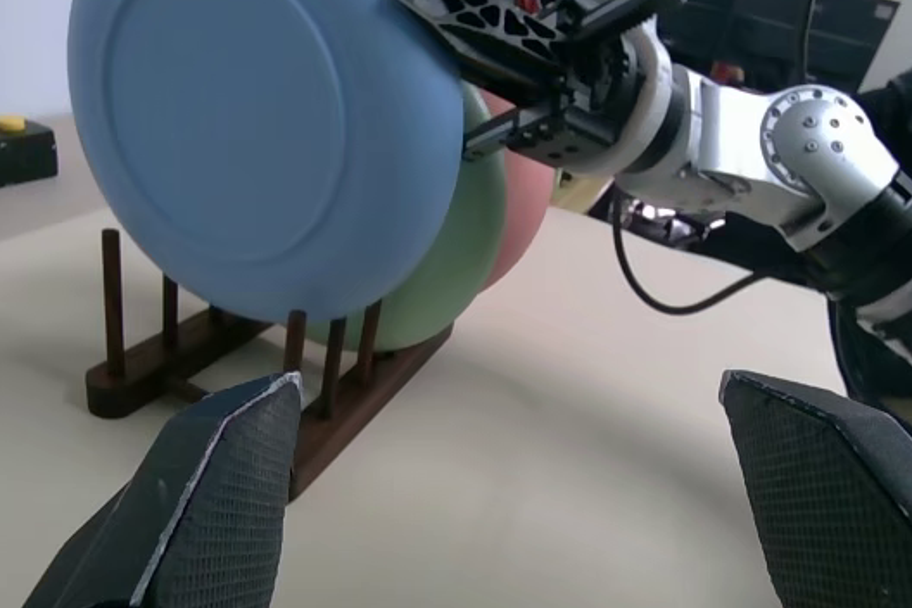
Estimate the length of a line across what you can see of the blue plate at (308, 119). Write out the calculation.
Actual size ~ 15.4 cm
Edges: (76, 119), (462, 119)
Apparent size = 462 - 76 = 386 px
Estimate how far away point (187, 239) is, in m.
0.286
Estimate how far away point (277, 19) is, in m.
0.230
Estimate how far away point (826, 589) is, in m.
0.075
